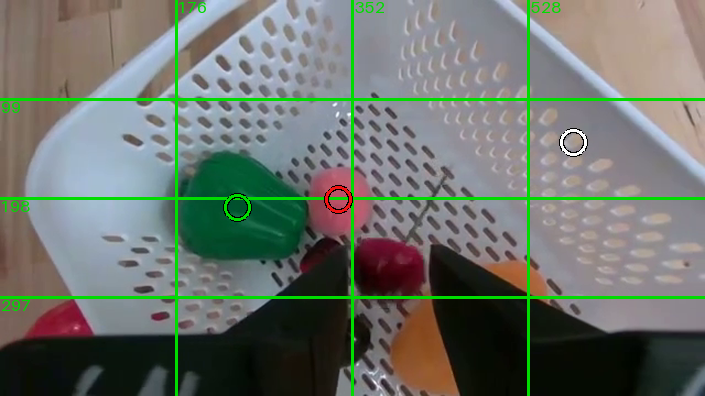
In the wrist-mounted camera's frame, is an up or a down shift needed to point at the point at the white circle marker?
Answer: up
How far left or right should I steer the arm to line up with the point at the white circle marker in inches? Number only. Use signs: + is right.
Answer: +2
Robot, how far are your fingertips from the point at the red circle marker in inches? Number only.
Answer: 2
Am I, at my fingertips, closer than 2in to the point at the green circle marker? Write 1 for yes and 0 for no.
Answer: 0
